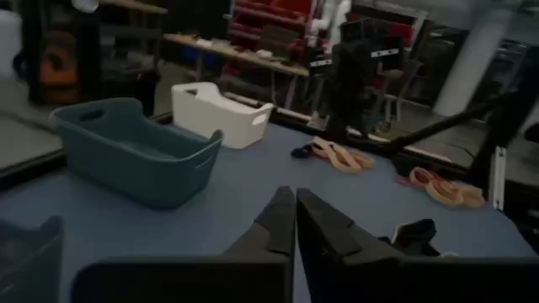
the grey basket at (137, 155) from gripper fingertips:
0.253 m
